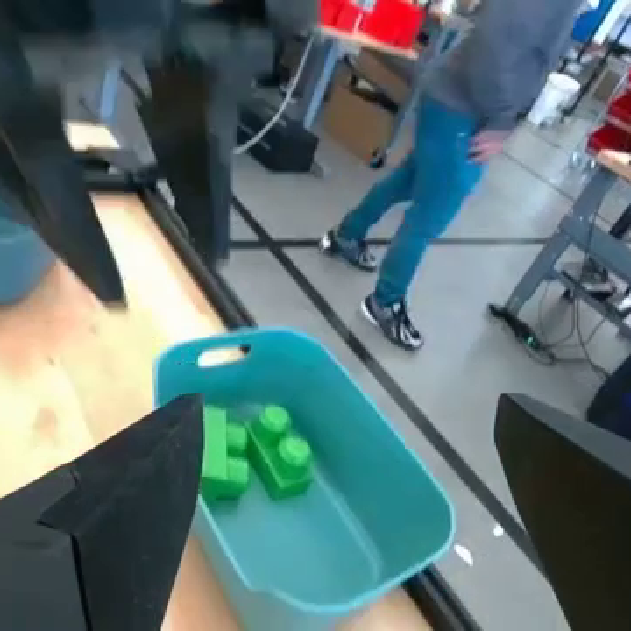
Q: In which vertical direction within the image would the gripper move away from the green block at x=279, y=447?
A: up
Q: is the claw on the left of the green block at x=279, y=447?
A: no
Q: From the green block at x=279, y=447, in which camera directions and by how much does the teal bin at x=311, y=553 lie? Left/right, up/down, forward/back please.
A: 22 mm right, 67 mm down and 20 mm back
